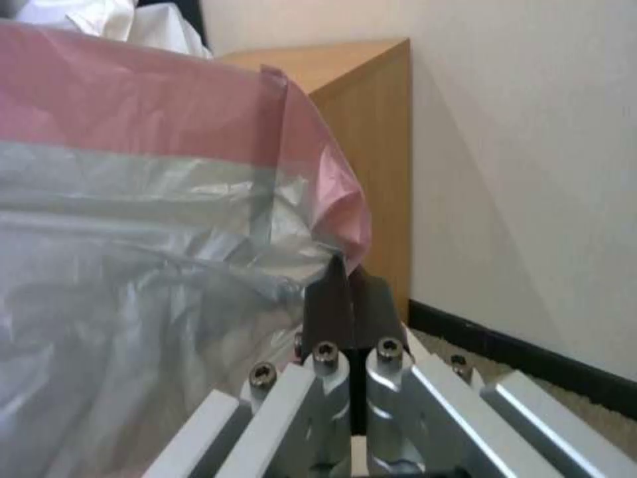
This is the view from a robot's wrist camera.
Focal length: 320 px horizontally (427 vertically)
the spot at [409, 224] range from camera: 24.1 in
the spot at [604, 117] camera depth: 16.1 in
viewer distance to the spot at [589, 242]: 18.5 in
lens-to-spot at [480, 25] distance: 17.6 in
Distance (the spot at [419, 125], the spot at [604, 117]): 9.5 in
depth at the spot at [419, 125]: 21.5 in
